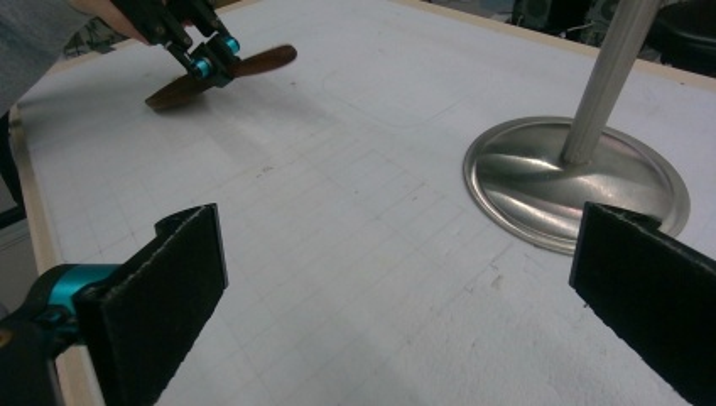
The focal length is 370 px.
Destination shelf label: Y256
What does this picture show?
A gripper's black jaws face a white tabletop with a round metal stand base on it, while another gripper at the upper left holds a brown wooden object.

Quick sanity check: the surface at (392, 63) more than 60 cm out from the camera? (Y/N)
N

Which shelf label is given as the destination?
The destination shelf label is Y256.

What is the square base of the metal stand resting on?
The base is round, on a white tabletop.

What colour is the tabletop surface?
The tabletop surface is white.

